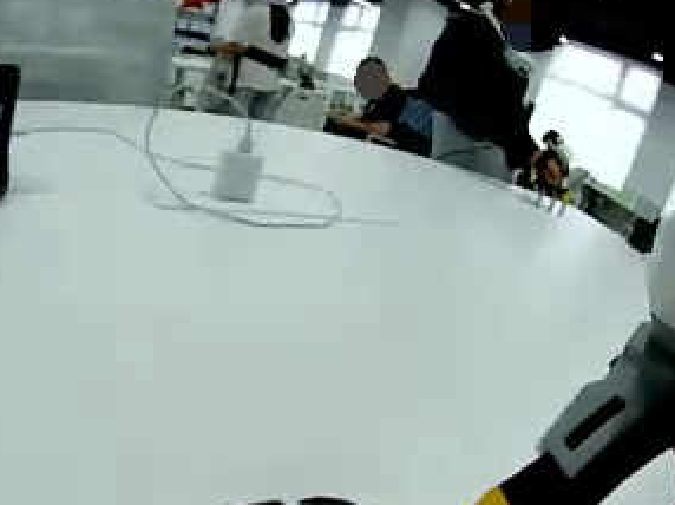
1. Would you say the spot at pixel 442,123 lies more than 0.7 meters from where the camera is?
yes
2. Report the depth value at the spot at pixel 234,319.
around 0.317 meters
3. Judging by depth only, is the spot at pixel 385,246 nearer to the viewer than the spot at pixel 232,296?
no
